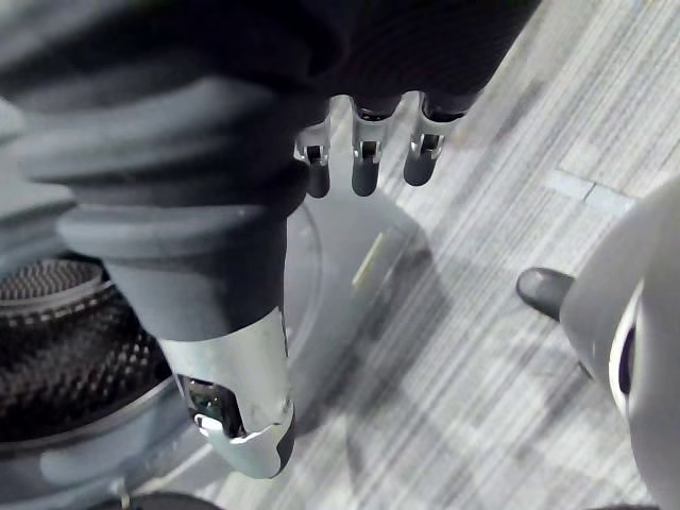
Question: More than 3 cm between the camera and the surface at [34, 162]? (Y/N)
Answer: Y

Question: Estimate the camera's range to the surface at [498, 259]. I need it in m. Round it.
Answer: 0.54 m

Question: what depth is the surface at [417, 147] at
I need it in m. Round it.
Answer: 0.15 m

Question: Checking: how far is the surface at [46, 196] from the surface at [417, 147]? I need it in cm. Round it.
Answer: 21 cm

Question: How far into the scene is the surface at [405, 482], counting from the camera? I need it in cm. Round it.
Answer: 57 cm

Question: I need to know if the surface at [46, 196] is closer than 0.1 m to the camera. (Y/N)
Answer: N

